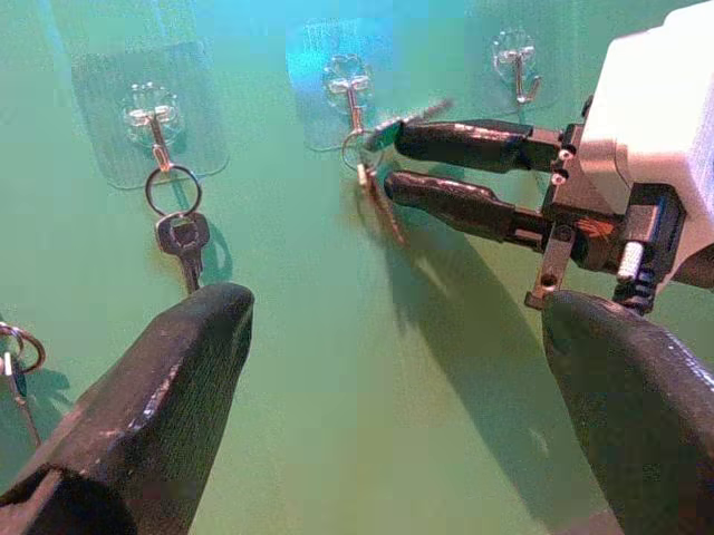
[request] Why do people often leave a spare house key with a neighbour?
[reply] In case they get locked out.
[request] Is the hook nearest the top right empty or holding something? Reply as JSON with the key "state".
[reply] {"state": "empty"}
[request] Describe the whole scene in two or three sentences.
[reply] A green surface has clear adhesive hooks stuck to it, with keys on rings hanging in front of it. A white and black robot gripper reaches in from the right towards the middle set of keys. Two large dark gripper fingers fill the lower corners of the view.
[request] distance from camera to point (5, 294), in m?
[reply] about 0.19 m
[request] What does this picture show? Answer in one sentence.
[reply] Robot grippers are in front of a green surface with clear adhesive hooks, and keys on metal rings hang there.
